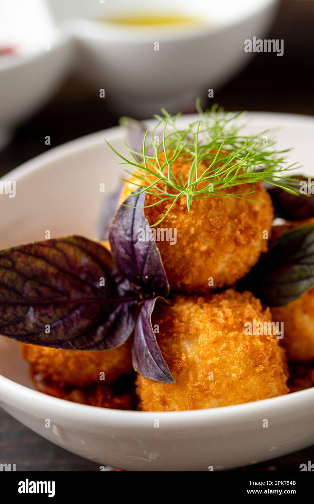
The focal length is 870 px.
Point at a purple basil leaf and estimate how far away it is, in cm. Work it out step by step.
Pixel: (136, 249)
Edge pixels: (124, 202), (153, 296)
Size in pixels = √((153 - 124)² + (296 - 202)²) = 98 px
True size ≈ 2.8 cm
Depth = focal length · true size / size in pixels = 870 · 2.8 / 98 = 24.9 cm
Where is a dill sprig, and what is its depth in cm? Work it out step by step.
Pixel: (209, 152)
Edge pixels: (116, 161), (296, 164)
Size in pixels = √((296 - 116)² + (164 - 161)²) = 180 px
True size ≈ 5.4 cm
Depth = focal length · true size / size in pixels = 870 · 5.4 / 180 = 26.1 cm
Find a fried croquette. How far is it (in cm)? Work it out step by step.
Pixel: (210, 234)
Edge pixels: (120, 202), (269, 230)
Size in pixels = √((269 - 120)² + (230 - 202)²) = 152 px
True size ≈ 4.5 cm
Depth = focal length · true size / size in pixels = 870 · 4.5 / 152 = 25.8 cm
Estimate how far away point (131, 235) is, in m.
0.246
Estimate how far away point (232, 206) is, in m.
0.254
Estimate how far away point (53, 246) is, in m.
0.261
